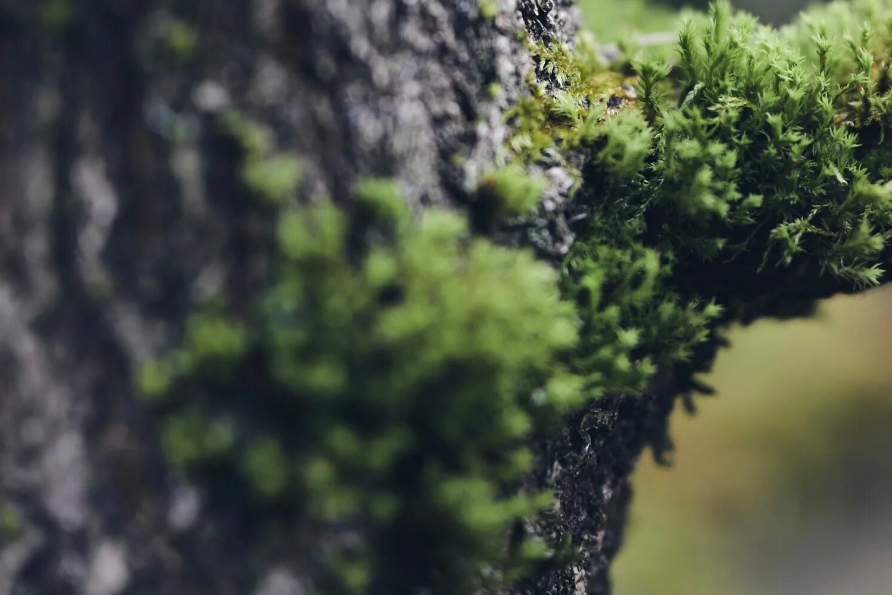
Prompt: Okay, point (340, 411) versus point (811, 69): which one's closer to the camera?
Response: point (340, 411)

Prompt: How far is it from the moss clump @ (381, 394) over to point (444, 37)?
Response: 4.1 centimetres

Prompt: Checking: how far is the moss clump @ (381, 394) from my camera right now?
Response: 13.6 centimetres

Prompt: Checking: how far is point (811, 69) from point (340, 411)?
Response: 8.0 centimetres

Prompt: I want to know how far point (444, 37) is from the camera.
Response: 15.2 centimetres

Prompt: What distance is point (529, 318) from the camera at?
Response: 14.6 centimetres

